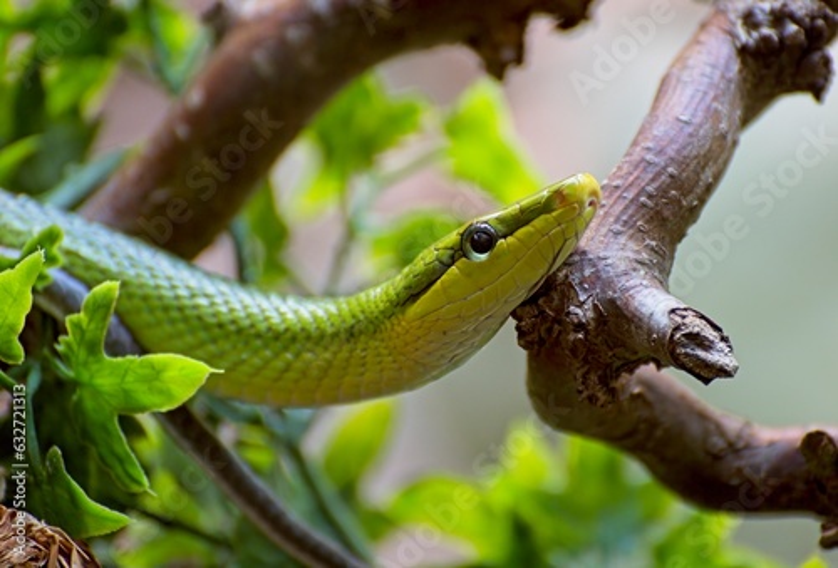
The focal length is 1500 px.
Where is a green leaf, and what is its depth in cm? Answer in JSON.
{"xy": [119, 384], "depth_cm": 27.6}
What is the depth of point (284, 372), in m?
0.320
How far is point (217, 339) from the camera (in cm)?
32.6
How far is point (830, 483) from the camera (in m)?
0.313
